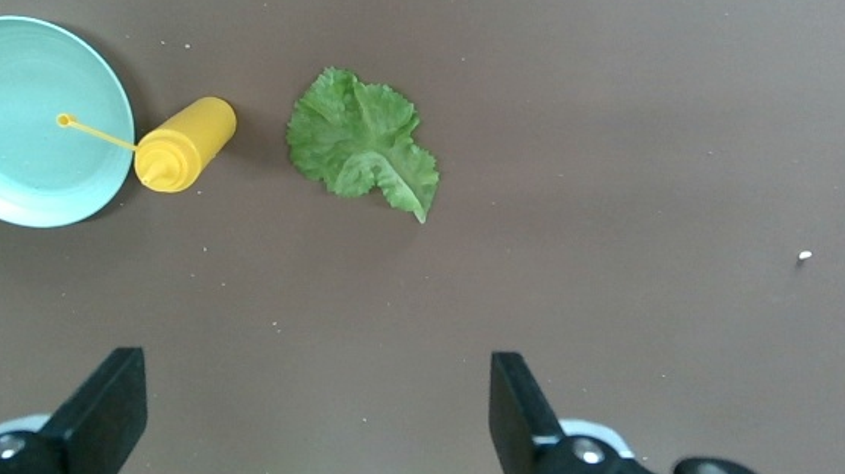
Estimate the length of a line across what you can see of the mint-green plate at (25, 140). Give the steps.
True size ≈ 19.9 cm
Endpoints: (25, 17), (25, 225)
Size in the image = 225 - 17 = 208 px
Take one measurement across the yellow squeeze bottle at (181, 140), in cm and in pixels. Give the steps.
True size ≈ 4.3 cm
Endpoints: (164, 123), (206, 165)
Size in the image = √((206 - 164)² + (165 - 123)²) = 59 px
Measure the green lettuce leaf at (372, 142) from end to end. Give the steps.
True size ≈ 14.3 cm
Endpoints: (292, 116), (435, 163)
Size in the image = √((435 - 292)² + (163 - 116)²) = 151 px
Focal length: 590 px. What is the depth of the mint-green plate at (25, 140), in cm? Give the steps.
Depth = focal length × true size / size in the image = 590 × 19.9 / 208 = 56.4 cm
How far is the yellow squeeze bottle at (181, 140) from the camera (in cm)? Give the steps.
Depth = focal length × true size / size in the image = 590 × 4.3 / 59 = 43.0 cm
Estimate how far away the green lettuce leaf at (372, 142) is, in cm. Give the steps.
Depth = focal length × true size / size in the image = 590 × 14.3 / 151 = 55.9 cm
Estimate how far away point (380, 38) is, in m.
0.538
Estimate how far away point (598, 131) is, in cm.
55.8
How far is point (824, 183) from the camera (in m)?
0.570
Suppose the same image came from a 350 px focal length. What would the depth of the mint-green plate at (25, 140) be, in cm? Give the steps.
Depth = focal length × true size / size in the image = 350 × 19.9 / 208 = 33.5 cm
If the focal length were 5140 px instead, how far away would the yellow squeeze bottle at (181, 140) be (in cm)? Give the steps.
Depth = focal length × true size / size in the image = 5140 × 4.3 / 59 = 374.6 cm
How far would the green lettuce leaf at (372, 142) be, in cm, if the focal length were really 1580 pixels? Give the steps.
Depth = focal length × true size / size in the image = 1580 × 14.3 / 151 = 149.6 cm
